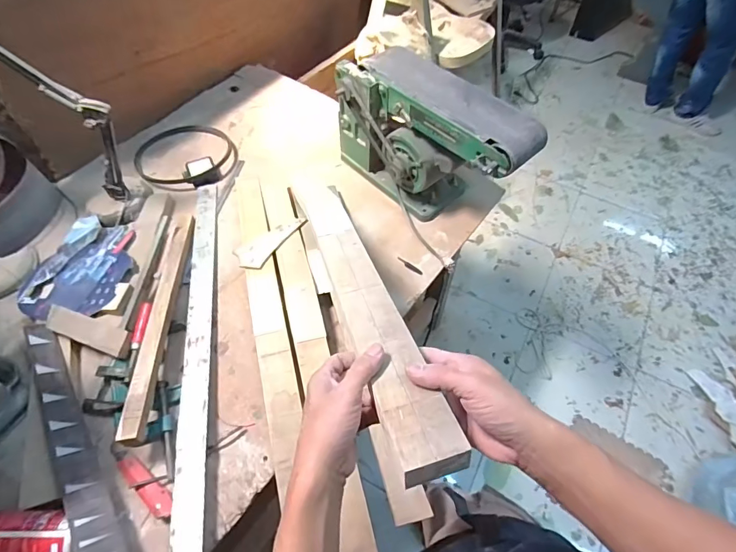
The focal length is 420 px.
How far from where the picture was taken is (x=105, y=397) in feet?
2.494

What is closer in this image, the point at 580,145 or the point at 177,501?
the point at 177,501

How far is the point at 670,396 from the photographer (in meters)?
1.469

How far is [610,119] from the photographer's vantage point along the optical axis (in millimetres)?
2152

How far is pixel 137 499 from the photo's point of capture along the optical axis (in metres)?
0.679

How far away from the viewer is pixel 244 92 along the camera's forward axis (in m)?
1.251

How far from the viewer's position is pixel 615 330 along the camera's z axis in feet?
5.187

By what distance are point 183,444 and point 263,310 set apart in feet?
0.844

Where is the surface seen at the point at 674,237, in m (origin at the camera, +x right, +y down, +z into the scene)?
(1.337, -0.166, 1.808)

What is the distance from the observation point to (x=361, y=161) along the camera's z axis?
102.0 centimetres

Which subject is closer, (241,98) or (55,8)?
(55,8)

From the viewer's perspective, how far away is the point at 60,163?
103.3cm

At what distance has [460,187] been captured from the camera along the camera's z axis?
39.33 inches

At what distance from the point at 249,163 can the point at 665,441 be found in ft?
5.157

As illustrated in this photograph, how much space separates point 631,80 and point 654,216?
0.844m

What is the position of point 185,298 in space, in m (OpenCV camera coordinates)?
(-0.368, 0.046, 0.864)

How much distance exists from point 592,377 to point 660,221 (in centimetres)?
86.1

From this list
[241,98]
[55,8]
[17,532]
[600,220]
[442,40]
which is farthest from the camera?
[600,220]

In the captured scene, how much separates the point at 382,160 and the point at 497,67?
125.7 cm

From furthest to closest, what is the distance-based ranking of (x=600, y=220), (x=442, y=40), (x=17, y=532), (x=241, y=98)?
1. (x=600, y=220)
2. (x=442, y=40)
3. (x=241, y=98)
4. (x=17, y=532)

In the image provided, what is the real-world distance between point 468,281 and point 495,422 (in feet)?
4.465

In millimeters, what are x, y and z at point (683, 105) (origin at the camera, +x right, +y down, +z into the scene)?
(1563, -843, 2057)

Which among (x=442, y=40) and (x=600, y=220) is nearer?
(x=442, y=40)
